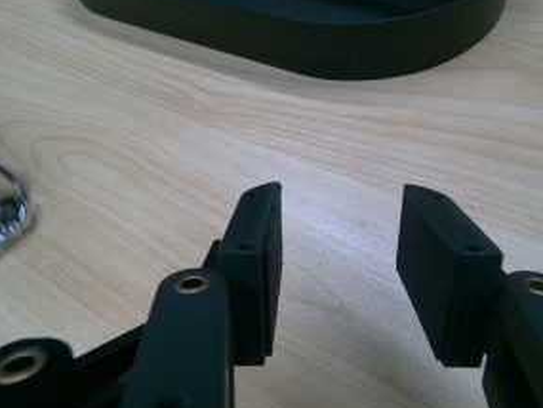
**How far into the scene is pixel (199, 2), counting from the camera? Reply in plain English.**
Relative to the camera, pixel (199, 2) sits at a depth of 20.5 cm.

**What's the 3D distance the black oval tray near (303, 42) to pixel (29, 88)? Reply in plain English.**
The direct distance between the black oval tray near (303, 42) and pixel (29, 88) works out to 15.7 cm.

**How far off is the black oval tray near (303, 42) from whoever took this picture? Reply in plain English.**
The depth of the black oval tray near (303, 42) is 18.6 cm.

**What's the camera depth reading for pixel (29, 88)? Reply in plain English.**
The distance between the lens and pixel (29, 88) is 23.9 cm.

**At what distance from the camera does pixel (357, 286) appear? Reply in plain English.**
Seen from the camera, pixel (357, 286) lies at a depth of 13.7 cm.

**does pixel (44, 143) sit further than 50 cm away from the lens**
no

**Estimate how far from the lens pixel (505, 58) is. Reply in plain English.**
The range from the camera to pixel (505, 58) is 18.3 cm.

